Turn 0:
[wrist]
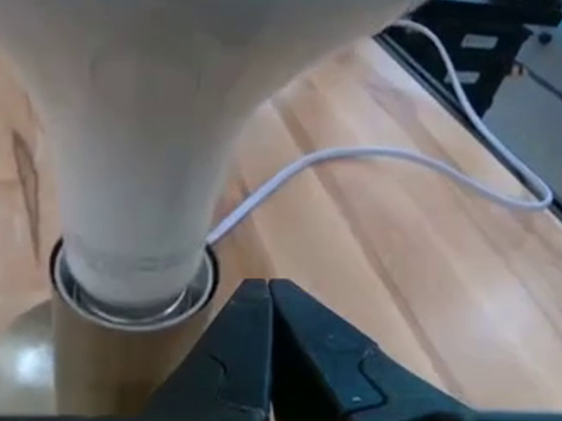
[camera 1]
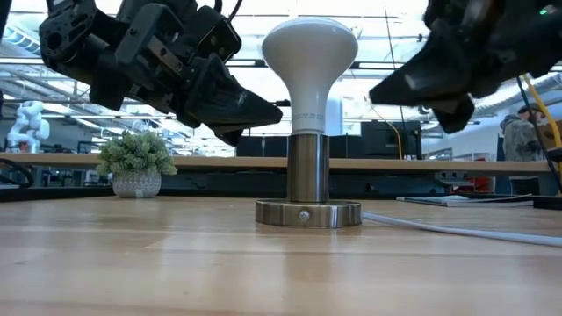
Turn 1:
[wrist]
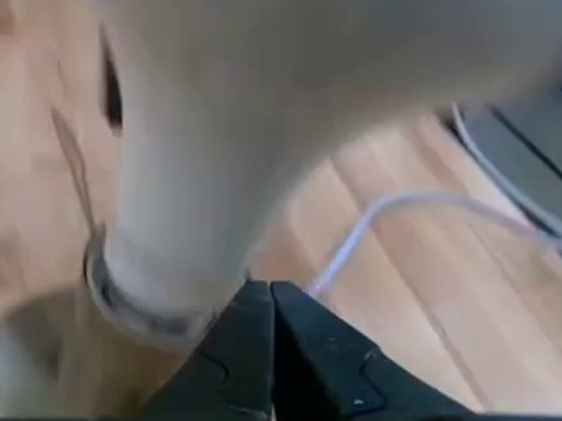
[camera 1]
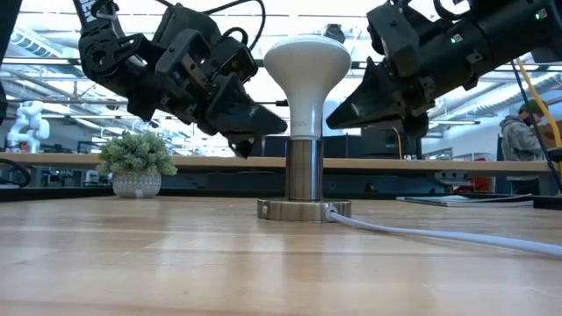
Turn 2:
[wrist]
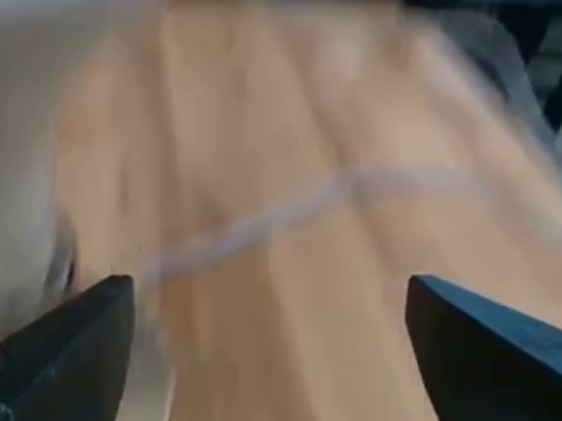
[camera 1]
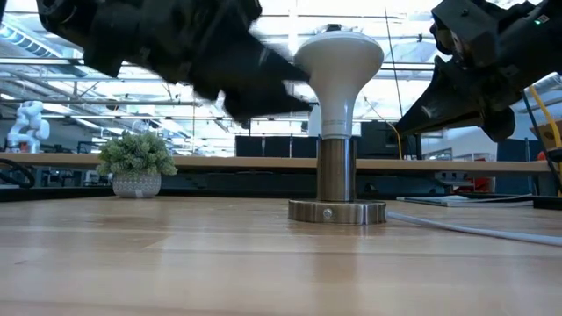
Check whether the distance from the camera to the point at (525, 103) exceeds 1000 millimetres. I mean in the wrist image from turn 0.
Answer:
Yep.
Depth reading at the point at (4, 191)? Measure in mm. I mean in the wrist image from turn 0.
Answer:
Close to 249 millimetres.
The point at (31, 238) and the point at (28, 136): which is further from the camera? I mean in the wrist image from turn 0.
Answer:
I think the point at (28, 136).
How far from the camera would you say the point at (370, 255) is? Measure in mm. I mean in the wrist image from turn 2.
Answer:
The depth is 276 millimetres.
